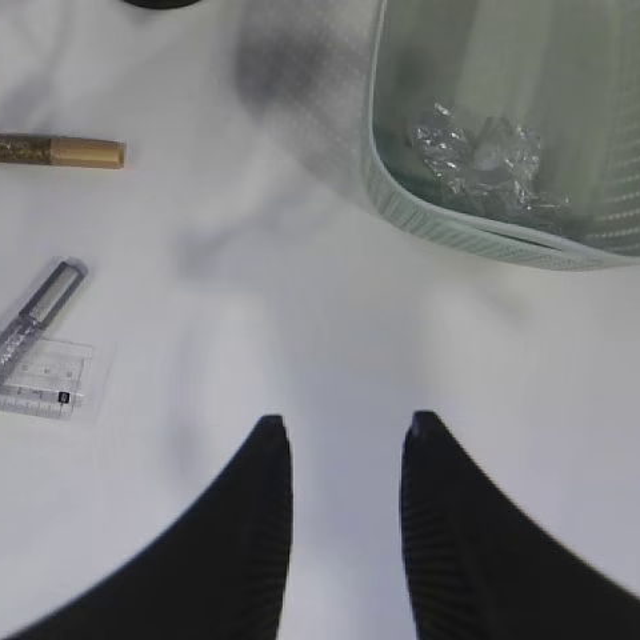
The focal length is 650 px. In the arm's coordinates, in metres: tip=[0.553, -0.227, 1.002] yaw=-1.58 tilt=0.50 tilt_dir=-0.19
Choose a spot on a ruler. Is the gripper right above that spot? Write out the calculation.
Ruler: pixel (44, 387)
Spot straight below the gripper: (294, 372)
Offset right in the picture ≈ -0.118 m
Offset up in the picture ≈ -0.005 m
Picture right, in the arm's axes = (cos(yaw), sin(yaw)) = (cos(-1.58), sin(-1.58)) = (-0.009, -1.000)
Picture up, in the arm's axes = (-sin(yaw), cos(yaw)) = (1.000, -0.009)
Move = offset right · picture right + offset up · picture up = -0.118 · (-0.009, -1.000) + (-0.005) · (1.000, -0.009) = (-0.004, 0.118) m
New position = tip + move = (0.553, -0.227) + (-0.004, 0.118) = (0.549, -0.109) m
Distance to move = √((-0.004)² + 0.118²) = 0.118 m
Lined up (within 0.02 m)? 0.118 ≥ 0.02, so no
